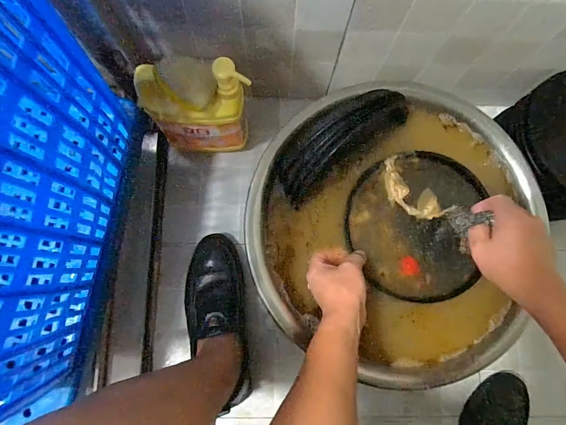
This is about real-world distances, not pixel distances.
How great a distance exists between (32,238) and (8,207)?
4.1 centimetres

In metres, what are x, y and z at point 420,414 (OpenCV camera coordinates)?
(0.256, 0.376, 0.658)

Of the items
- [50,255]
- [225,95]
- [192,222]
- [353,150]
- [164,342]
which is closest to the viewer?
[50,255]

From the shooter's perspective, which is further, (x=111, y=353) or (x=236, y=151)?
(x=236, y=151)

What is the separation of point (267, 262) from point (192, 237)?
0.251 meters

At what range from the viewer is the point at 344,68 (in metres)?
0.598

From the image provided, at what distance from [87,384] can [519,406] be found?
0.697 m

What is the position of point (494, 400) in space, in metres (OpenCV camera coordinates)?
(0.366, 0.324, 0.610)

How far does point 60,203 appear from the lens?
0.333m

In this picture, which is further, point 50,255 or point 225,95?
point 225,95

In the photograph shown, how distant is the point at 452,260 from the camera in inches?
21.73

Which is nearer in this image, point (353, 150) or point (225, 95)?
point (225, 95)

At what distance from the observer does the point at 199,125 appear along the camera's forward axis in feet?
1.815

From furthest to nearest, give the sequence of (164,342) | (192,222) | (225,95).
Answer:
(192,222) → (164,342) → (225,95)

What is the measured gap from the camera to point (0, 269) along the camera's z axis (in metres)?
0.272

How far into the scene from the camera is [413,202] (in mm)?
565

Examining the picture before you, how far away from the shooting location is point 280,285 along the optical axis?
20.70 inches

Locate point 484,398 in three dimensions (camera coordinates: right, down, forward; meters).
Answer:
(0.351, 0.325, 0.616)

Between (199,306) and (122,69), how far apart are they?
0.404m

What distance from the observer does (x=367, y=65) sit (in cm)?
58.9

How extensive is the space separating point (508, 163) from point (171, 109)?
0.533 metres

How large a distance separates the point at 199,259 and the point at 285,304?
0.195m

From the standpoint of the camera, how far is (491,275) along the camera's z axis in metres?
0.413
